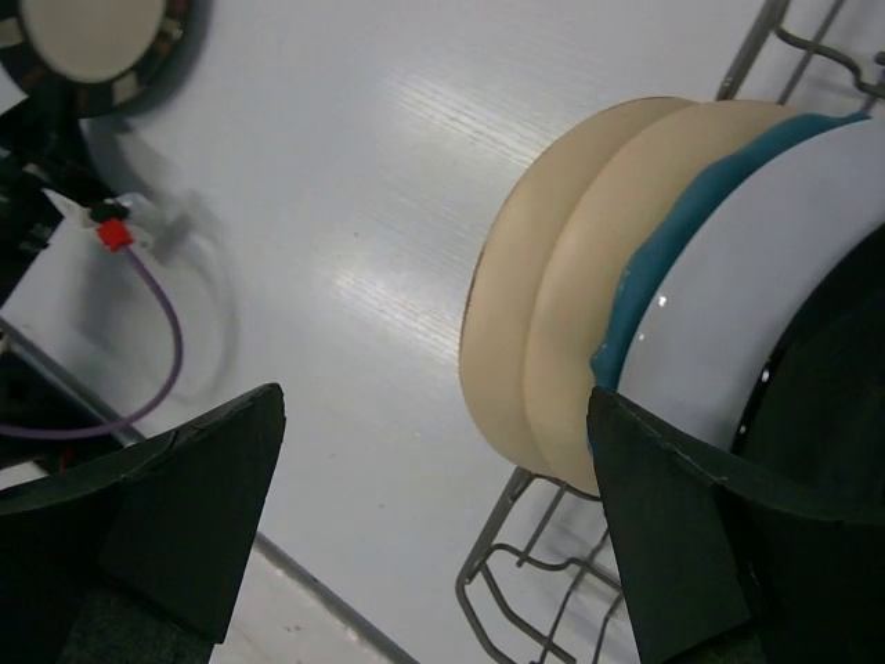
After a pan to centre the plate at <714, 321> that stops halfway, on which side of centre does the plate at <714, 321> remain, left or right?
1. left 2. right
2

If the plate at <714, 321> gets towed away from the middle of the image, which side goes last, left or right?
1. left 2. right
1

